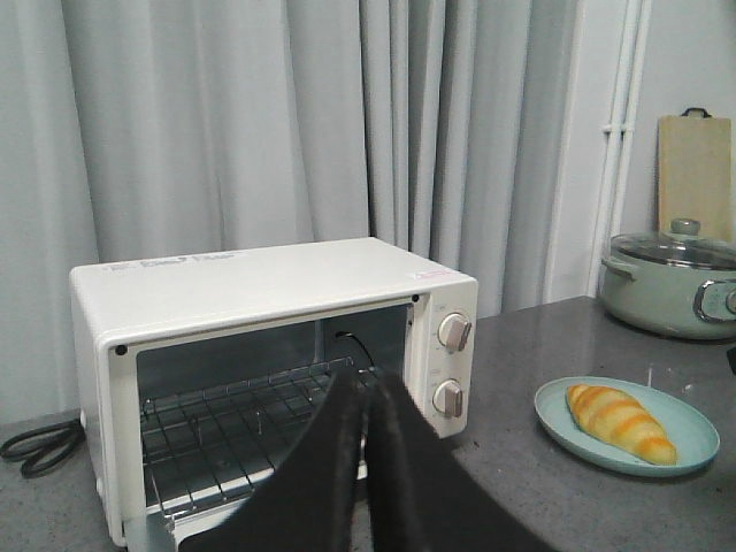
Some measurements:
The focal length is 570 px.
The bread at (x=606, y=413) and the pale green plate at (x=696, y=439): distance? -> about 11.3 cm
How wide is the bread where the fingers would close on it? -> about 5.8 cm
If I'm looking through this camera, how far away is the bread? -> about 65.6 cm
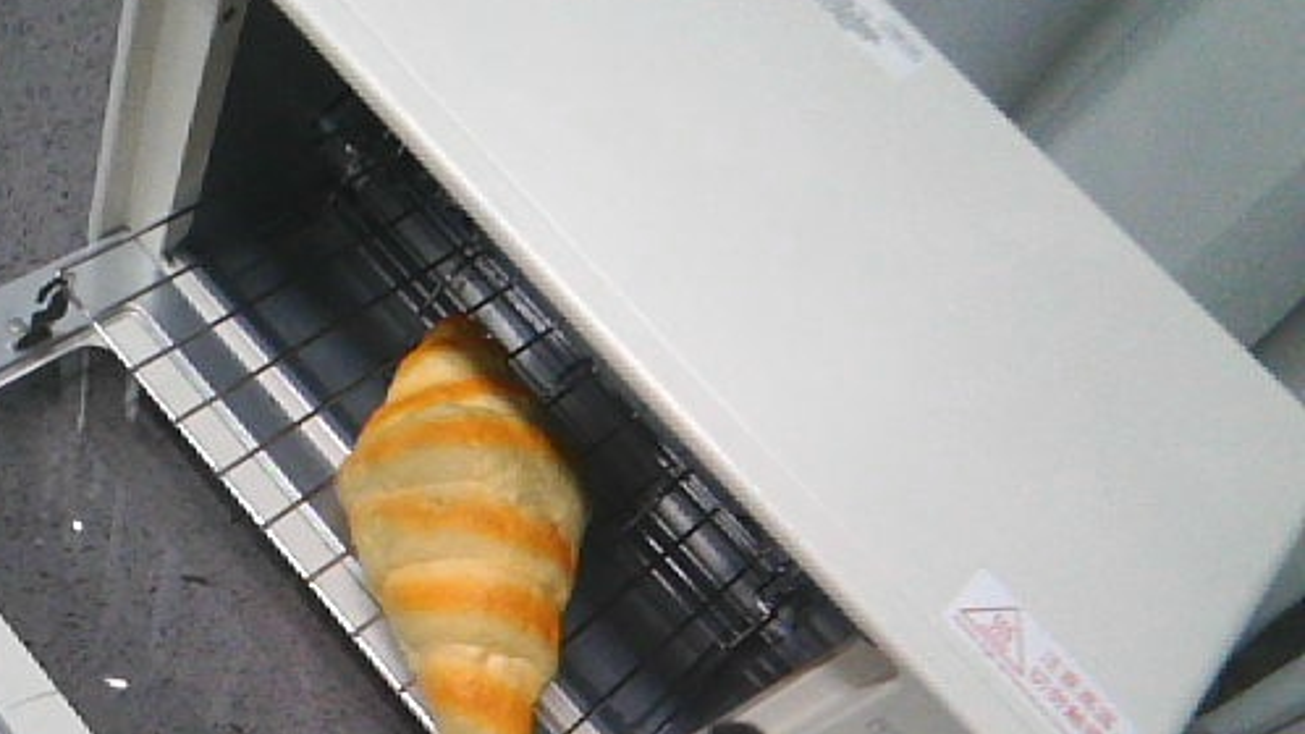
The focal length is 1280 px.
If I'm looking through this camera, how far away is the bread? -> about 38.5 cm
